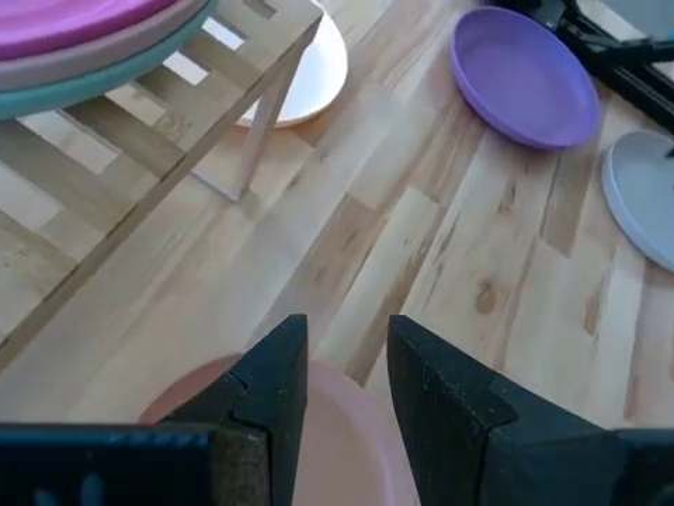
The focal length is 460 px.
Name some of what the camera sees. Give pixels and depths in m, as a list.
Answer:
- teal plate [70, 86]: 0.128 m

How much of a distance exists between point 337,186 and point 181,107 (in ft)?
0.768

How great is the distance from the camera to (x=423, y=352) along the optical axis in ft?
0.279

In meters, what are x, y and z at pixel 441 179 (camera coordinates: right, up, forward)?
(0.100, 0.071, 0.444)

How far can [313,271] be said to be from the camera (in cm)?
35.4

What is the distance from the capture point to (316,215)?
376 millimetres

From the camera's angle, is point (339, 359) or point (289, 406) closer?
point (289, 406)

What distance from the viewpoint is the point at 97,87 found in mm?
136

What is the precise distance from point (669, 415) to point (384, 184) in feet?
1.104

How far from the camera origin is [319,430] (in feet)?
1.009

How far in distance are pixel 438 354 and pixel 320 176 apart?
0.322m

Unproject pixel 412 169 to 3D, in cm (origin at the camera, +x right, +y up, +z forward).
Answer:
(7.0, 7.9, 43.5)

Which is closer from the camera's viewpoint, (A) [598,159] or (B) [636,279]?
(B) [636,279]

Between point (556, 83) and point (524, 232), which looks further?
point (556, 83)

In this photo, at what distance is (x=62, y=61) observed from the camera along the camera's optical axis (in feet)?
0.395

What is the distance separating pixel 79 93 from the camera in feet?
0.441

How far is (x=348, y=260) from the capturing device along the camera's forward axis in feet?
1.212

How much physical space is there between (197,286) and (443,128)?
0.301m
